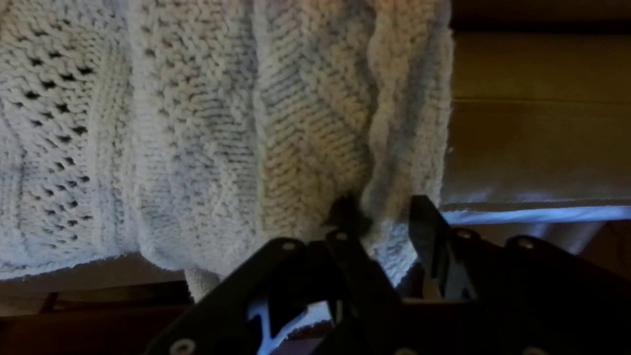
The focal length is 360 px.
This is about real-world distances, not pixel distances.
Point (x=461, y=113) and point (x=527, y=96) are 4 cm apart.
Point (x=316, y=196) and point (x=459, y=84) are 13 cm apart.
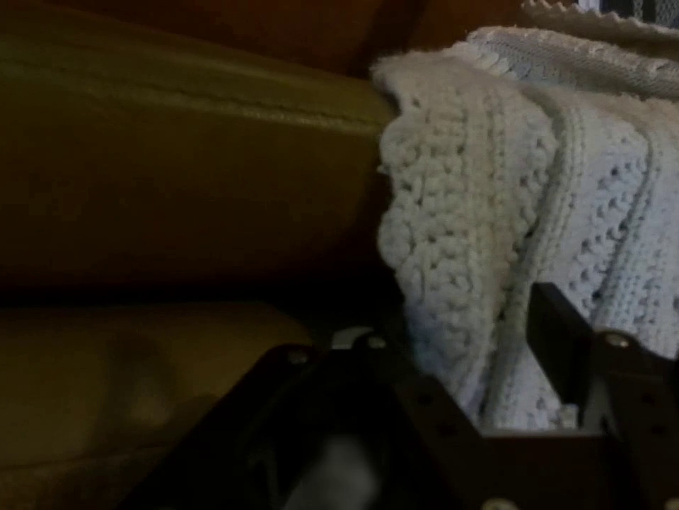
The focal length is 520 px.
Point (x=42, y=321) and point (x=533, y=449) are 12 cm apart.
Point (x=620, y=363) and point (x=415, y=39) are 93 cm apart.
